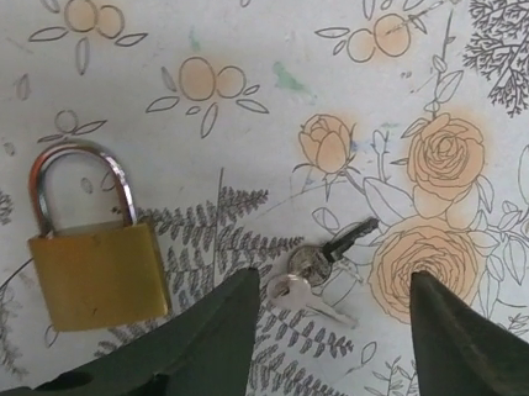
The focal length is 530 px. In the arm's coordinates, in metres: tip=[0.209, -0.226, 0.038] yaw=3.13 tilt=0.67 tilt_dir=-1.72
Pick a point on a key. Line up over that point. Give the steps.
Key: at (317, 262)
Going straight down, the gripper lands at: (326, 248)
Offset right in the picture ~ -0.003 m
Offset up in the picture ~ -0.005 m
Picture right, in the arm's axes = (cos(yaw), sin(yaw)) = (cos(3.13), sin(3.13)) = (-1.000, 0.012)
Picture up, in the arm's axes = (-sin(yaw), cos(yaw)) = (-0.012, -1.000)
Move = offset right * picture right + offset up * picture up = -0.003 * (-1.000, 0.012) + (-0.005) * (-0.012, -1.000) = (0.003, 0.005) m
Target = tip + move = (0.209, -0.226) + (0.003, 0.005) = (0.212, -0.221) m
Length of the move = sqrt(0.003**2 + 0.005**2) = 0.006 m
Lined up already (within 0.02 m)? 0.006 < 0.02, so yes
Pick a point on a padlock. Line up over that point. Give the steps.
Padlock: at (95, 270)
Going straight down, the gripper lands at: (326, 248)
Offset right in the picture ~ -0.071 m
Offset up in the picture ~ -0.002 m
Picture right, in the arm's axes = (cos(yaw), sin(yaw)) = (cos(3.13), sin(3.13)) = (-1.000, 0.012)
Picture up, in the arm's axes = (-sin(yaw), cos(yaw)) = (-0.012, -1.000)
Move = offset right * picture right + offset up * picture up = -0.071 * (-1.000, 0.012) + (-0.002) * (-0.012, -1.000) = (0.071, 0.001) m
Target = tip + move = (0.209, -0.226) + (0.071, 0.001) = (0.280, -0.225) m
Length of the move = sqrt(0.071**2 + 0.001**2) = 0.071 m
Lined up already (within 0.02 m)? 0.071 >= 0.02, so no
